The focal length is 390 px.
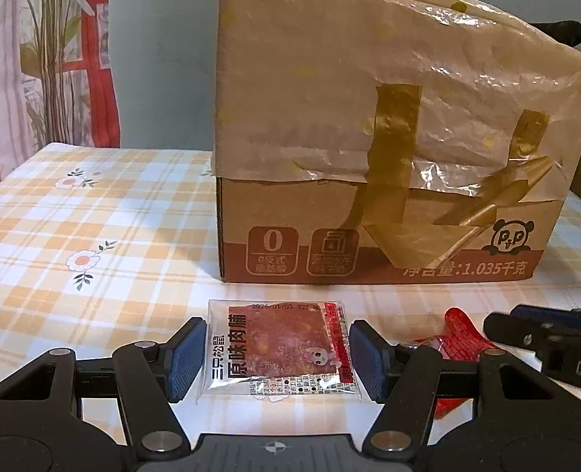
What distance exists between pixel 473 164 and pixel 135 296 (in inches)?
10.29

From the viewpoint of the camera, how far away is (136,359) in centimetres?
8.8

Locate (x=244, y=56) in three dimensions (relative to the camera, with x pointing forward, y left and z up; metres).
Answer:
(0.202, 0.025, 0.101)

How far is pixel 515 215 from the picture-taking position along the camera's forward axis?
0.278m

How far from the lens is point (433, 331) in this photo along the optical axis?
263 mm

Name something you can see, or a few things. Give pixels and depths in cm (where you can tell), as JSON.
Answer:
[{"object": "brown cardboard box", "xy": [389, 174], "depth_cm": 24.6}, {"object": "red packet", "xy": [462, 332], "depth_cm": 24.4}, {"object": "clear jerky packet", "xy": [277, 358]}, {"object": "plant", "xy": [41, 13], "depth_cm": 45.1}]

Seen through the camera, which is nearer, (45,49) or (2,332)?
(2,332)

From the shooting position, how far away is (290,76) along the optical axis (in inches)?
8.29

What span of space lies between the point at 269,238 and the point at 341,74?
12.1cm

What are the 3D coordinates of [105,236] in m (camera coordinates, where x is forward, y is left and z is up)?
(0.329, 0.170, -0.001)

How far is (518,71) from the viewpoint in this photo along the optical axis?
212mm

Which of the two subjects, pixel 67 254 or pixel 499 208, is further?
pixel 67 254

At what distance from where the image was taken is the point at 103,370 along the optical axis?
0.086 metres

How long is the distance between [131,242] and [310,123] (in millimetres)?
196

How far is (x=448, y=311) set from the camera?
0.269 metres

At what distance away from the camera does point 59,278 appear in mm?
274

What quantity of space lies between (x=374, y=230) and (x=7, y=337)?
0.870ft

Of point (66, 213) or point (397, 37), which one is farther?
point (66, 213)
